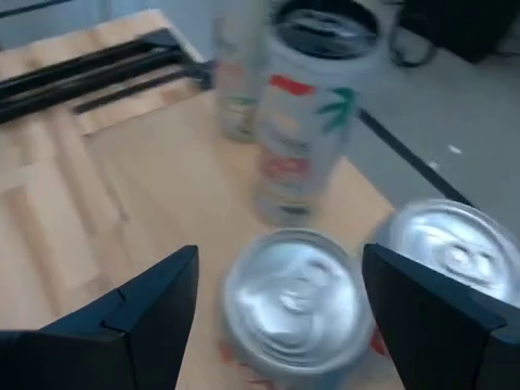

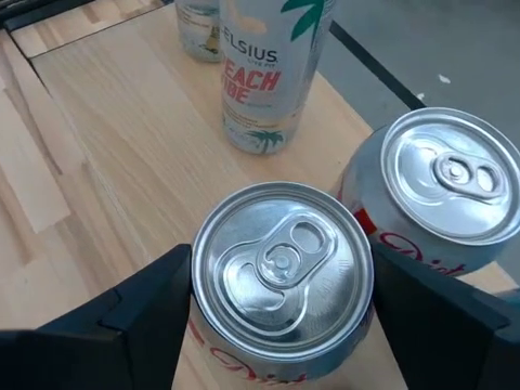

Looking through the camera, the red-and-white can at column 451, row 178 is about 12 centimetres away.
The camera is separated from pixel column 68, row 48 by 29 centimetres.
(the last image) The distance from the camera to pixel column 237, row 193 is 12 centimetres.
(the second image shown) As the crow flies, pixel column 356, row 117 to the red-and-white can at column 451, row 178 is 17 centimetres.
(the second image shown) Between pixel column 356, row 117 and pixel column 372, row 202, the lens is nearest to pixel column 372, row 202.
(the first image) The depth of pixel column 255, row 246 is 14 centimetres.
